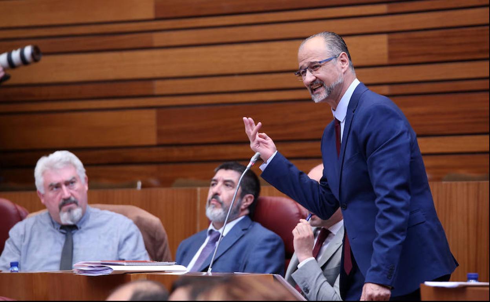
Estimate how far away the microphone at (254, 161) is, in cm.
913.3
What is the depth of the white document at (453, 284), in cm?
736.0
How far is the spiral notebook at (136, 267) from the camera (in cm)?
897.8
